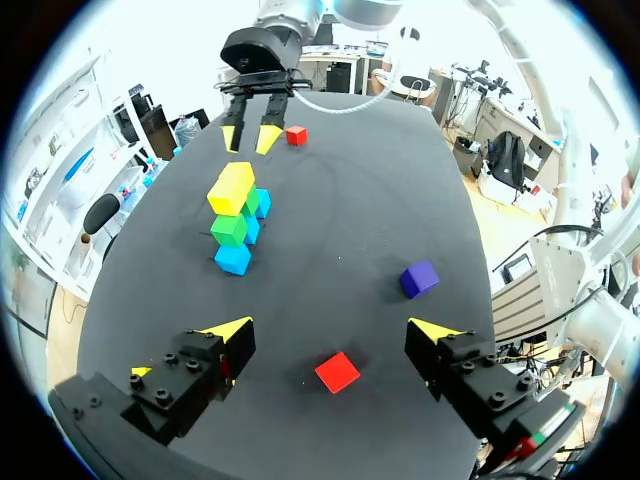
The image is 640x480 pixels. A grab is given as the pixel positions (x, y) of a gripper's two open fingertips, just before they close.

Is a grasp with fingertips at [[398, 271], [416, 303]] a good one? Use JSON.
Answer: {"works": true}

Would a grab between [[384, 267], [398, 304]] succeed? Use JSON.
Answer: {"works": false, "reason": "misses"}

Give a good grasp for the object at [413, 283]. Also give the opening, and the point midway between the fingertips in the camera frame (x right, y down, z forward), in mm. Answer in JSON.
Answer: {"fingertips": [[394, 263], [436, 303]], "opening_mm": 72, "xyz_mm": [102, 46, 232]}

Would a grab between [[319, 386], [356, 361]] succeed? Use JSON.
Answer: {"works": true}

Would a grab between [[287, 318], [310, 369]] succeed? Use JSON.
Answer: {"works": false, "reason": "finger_hits_object"}

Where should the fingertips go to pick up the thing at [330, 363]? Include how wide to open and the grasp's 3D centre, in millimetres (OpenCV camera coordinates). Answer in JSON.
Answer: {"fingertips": [[314, 386], [357, 357]], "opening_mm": 53, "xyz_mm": [7, 126, 181]}

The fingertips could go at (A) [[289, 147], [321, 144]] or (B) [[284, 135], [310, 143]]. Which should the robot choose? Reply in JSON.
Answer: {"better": "B", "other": "misses"}

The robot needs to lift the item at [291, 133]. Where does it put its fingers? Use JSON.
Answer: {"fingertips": [[281, 141], [311, 137]]}

